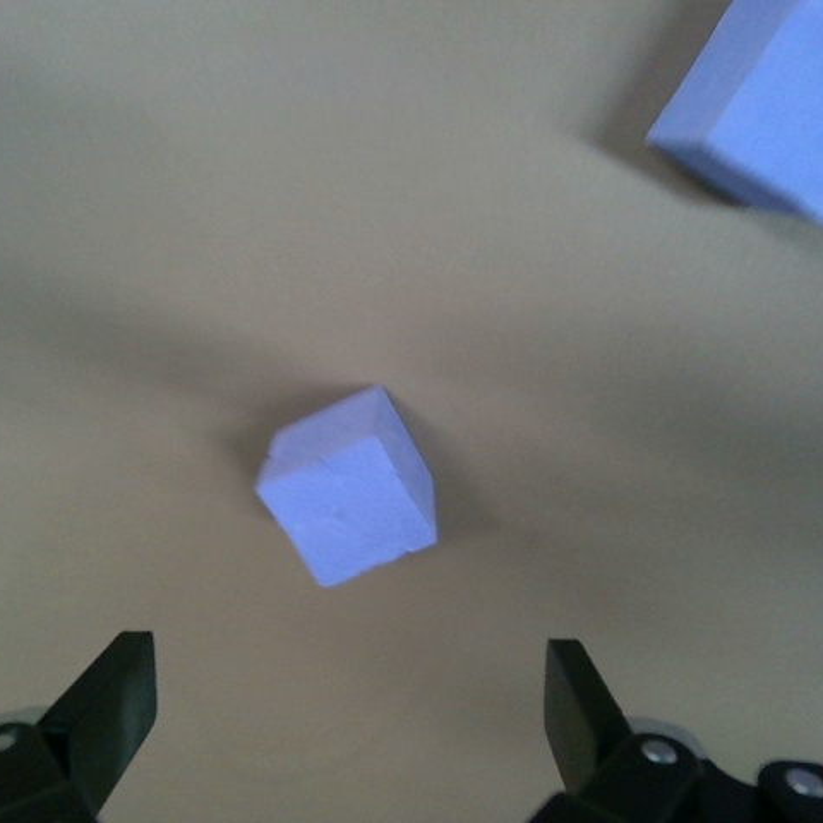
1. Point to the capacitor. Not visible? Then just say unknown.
unknown
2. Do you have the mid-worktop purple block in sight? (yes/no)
yes
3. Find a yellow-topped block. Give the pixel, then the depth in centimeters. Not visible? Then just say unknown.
unknown
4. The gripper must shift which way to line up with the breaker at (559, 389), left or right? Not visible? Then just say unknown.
unknown
